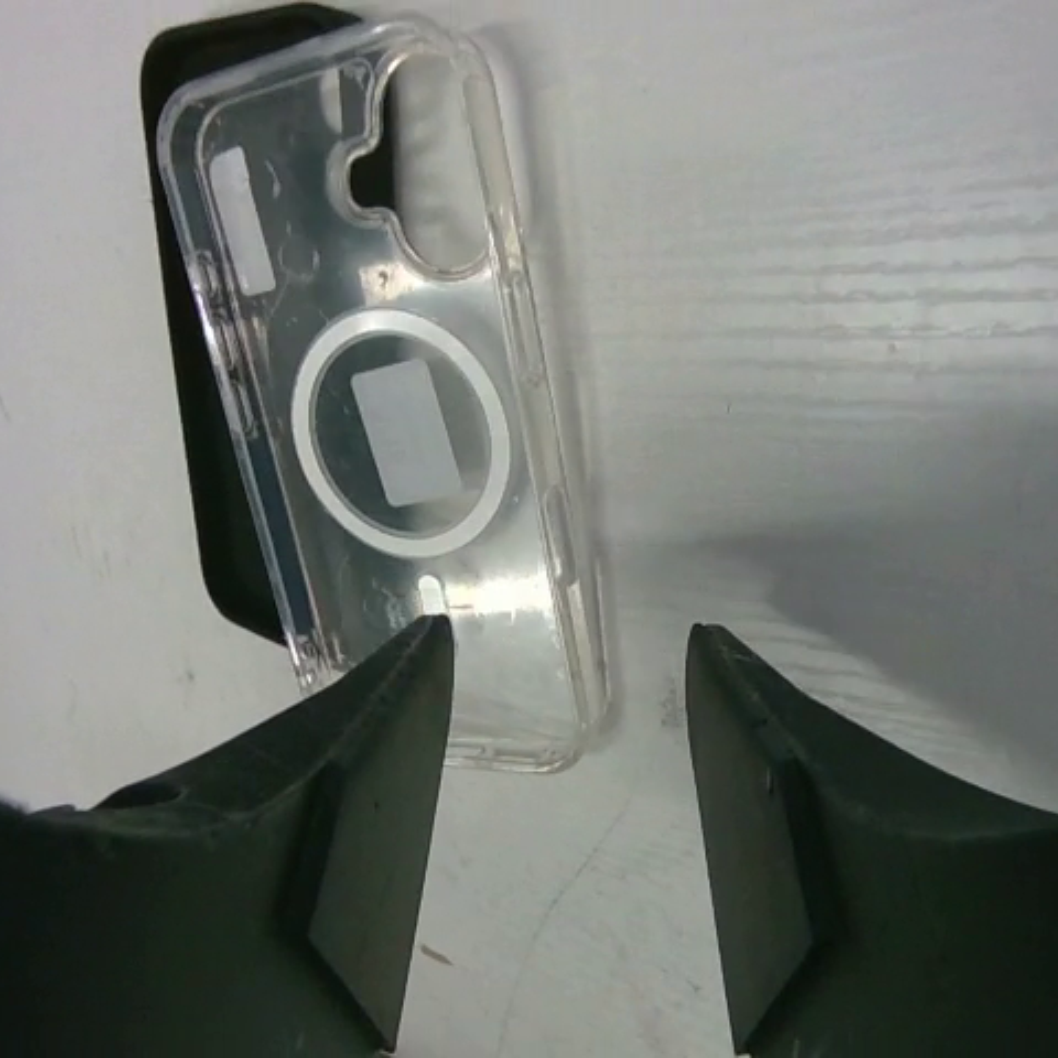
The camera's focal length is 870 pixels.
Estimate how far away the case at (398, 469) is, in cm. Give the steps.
Real span ≈ 16.8 cm
Endpoints: (309, 43), (460, 761)
Apparent span = √((460 − 309)² + (761 − 43)²) = 734 px
Depth = focal length × real span / apparent span = 870 × 16.8 / 734 = 19.9 cm
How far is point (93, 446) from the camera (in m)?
0.289
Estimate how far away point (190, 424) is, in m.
0.239
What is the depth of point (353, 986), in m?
0.086
